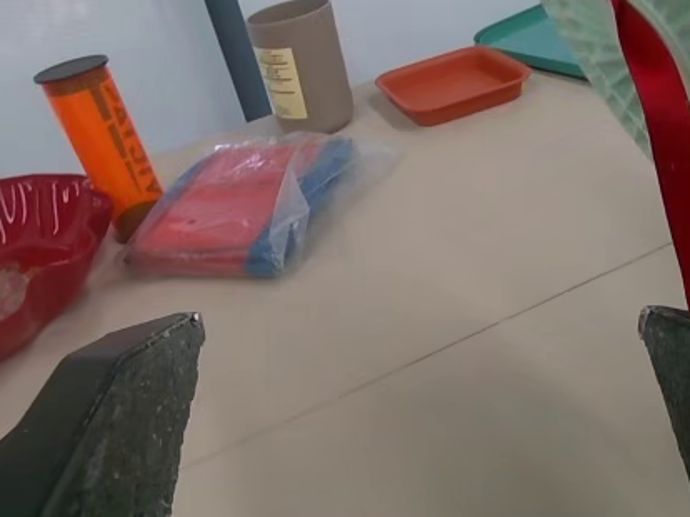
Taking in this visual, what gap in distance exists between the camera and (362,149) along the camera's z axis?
0.501 metres

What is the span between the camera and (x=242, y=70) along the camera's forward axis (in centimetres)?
71.1

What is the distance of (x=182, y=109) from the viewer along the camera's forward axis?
0.729 m

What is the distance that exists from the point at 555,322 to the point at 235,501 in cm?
16.5

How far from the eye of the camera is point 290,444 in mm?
284

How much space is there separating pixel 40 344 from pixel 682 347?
38.9 cm

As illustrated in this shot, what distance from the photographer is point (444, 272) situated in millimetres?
362

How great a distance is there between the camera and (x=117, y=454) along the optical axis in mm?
69

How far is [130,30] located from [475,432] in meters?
0.584

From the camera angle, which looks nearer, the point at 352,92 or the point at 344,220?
the point at 344,220

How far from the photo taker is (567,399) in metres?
0.266

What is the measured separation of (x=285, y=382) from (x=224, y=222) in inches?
5.19

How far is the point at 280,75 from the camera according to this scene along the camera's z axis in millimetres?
529

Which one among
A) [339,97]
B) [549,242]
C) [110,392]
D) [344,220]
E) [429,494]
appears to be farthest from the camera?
[339,97]

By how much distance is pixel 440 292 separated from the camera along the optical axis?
34.8 centimetres

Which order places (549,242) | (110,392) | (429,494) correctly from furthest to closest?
(549,242) → (429,494) → (110,392)

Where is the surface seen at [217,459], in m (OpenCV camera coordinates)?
(-0.055, 0.088, 0.287)

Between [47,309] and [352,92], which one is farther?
[352,92]

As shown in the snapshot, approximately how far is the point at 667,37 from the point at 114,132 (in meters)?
0.387

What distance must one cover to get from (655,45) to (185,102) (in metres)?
0.648

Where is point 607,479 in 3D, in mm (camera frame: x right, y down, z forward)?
(95, 80, 227)

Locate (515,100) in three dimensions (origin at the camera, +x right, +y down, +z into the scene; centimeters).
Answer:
(13.9, -12.8, 53.1)

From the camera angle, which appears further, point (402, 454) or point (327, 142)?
point (327, 142)
